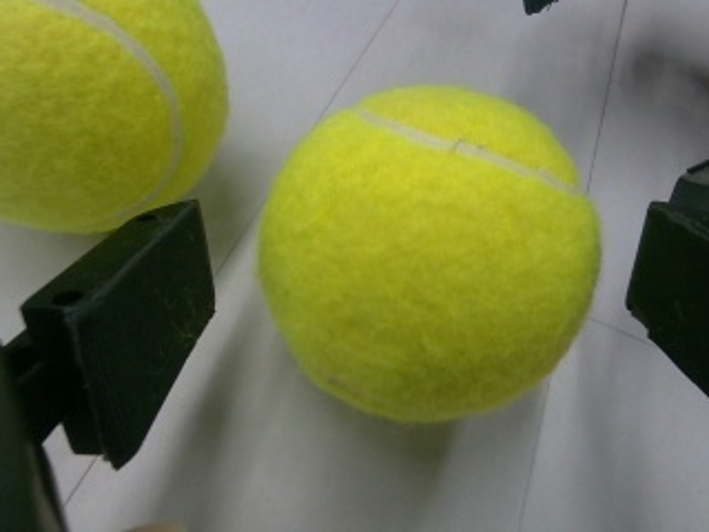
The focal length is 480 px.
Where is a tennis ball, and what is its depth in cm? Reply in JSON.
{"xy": [430, 227], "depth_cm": 7.0}
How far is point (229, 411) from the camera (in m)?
0.110
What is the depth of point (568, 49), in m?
0.207
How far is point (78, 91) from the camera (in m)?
0.080
